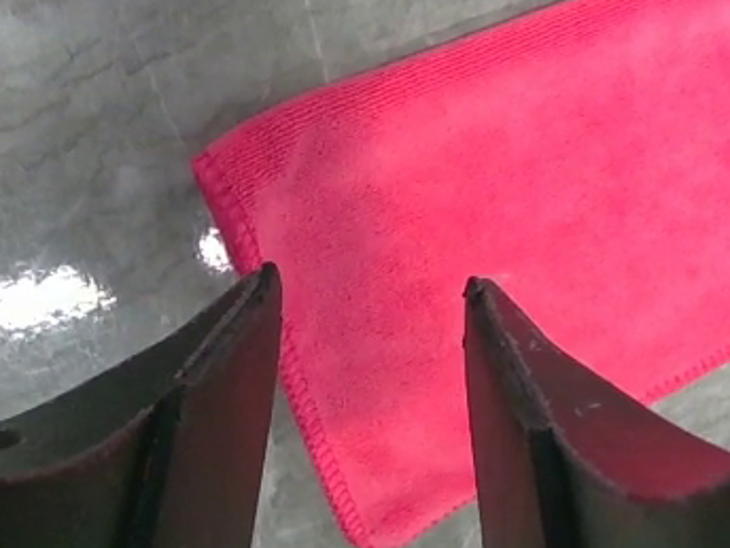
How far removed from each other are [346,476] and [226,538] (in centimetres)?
15.0

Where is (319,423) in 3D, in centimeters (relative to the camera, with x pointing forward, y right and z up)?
(24.7, -1.3, -4.3)

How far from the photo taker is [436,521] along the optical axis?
273mm

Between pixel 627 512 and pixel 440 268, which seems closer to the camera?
pixel 627 512

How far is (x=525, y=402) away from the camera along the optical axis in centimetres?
9.1

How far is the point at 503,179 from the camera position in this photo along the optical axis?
0.789 ft

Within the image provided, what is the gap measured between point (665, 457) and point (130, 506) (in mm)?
46

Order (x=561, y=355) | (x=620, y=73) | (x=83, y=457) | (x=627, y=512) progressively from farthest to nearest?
(x=620, y=73) → (x=561, y=355) → (x=83, y=457) → (x=627, y=512)

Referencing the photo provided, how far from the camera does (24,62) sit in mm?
196

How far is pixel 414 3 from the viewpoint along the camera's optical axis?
0.718 feet

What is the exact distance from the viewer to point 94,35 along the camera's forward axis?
0.650ft

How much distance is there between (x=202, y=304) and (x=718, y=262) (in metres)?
0.17

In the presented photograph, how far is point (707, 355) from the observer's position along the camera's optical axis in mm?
286

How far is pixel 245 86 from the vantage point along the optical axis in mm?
213

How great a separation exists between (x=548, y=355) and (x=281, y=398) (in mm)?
152

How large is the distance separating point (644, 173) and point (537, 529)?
20.7 centimetres

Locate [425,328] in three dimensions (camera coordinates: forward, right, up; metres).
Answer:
(0.249, 0.018, -0.016)

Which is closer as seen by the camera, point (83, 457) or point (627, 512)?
point (627, 512)

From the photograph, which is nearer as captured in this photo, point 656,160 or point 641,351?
point 656,160

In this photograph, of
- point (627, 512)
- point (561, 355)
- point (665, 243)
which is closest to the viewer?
point (627, 512)

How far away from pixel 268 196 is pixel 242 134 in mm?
18

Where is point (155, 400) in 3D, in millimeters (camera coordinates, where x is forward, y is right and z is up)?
(90, -22, -13)

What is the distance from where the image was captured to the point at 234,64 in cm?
21.0
